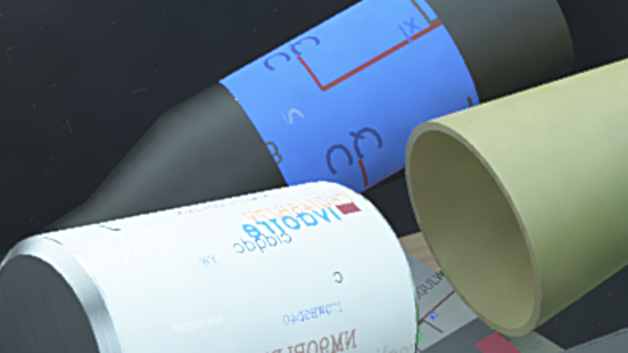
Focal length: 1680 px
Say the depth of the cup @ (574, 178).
20.9 inches from the camera.
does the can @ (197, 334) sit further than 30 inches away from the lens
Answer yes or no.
no
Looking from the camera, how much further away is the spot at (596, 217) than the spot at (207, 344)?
Around 3.3 inches, I think.
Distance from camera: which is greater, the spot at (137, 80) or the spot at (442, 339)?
I think the spot at (137, 80).
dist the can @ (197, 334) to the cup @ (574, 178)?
About 5.8 inches, straight-line.
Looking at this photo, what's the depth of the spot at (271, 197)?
19.7 inches from the camera.
